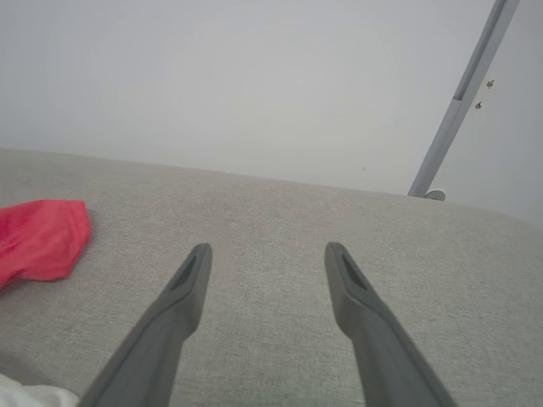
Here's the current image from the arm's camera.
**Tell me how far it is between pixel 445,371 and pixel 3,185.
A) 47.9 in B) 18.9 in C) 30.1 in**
B

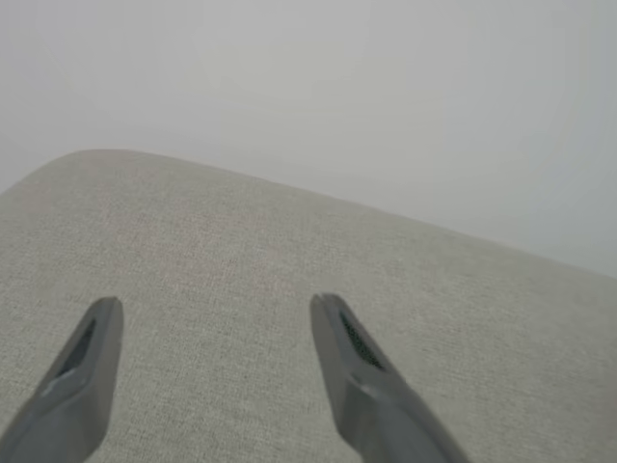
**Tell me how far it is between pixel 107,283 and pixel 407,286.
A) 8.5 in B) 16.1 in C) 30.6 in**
A

